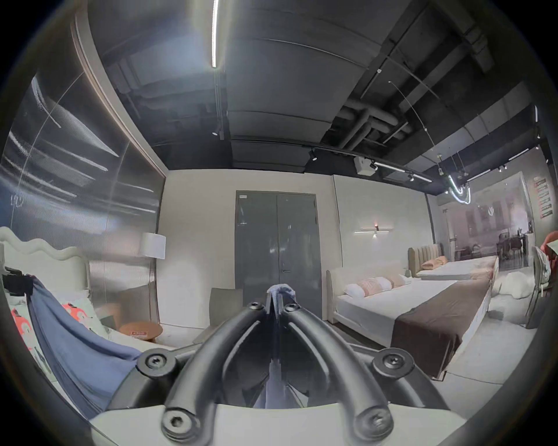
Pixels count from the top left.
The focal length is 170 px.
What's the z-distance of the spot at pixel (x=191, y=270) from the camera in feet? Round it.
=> 8 feet
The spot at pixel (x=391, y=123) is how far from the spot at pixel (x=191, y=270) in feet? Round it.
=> 15 feet
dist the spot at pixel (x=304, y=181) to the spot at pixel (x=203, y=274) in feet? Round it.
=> 8 feet
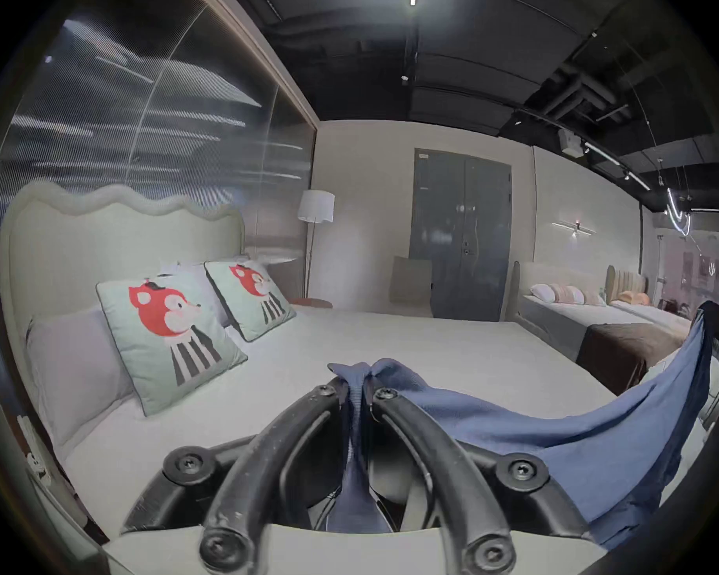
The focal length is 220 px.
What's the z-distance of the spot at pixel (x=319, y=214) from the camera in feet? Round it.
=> 7 feet
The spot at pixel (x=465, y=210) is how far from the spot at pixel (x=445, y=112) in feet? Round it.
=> 5 feet
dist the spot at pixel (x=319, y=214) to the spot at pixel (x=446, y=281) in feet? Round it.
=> 6 feet
